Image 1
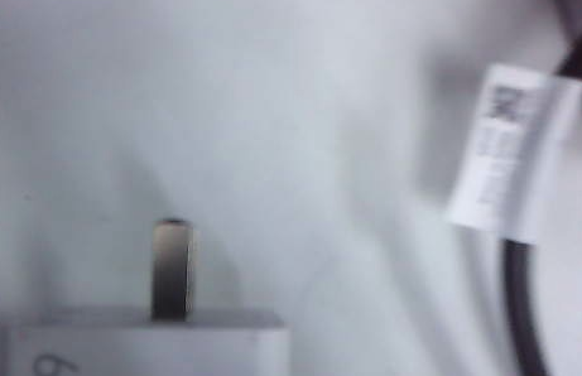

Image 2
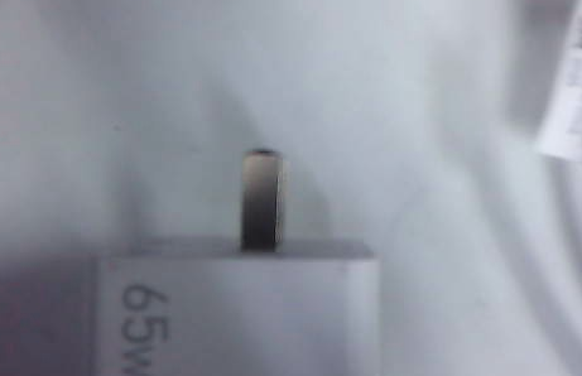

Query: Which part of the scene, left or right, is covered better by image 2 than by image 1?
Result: left
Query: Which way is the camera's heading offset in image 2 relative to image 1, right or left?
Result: left
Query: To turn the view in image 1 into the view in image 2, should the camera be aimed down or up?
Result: down
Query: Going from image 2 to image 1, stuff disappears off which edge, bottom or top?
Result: bottom
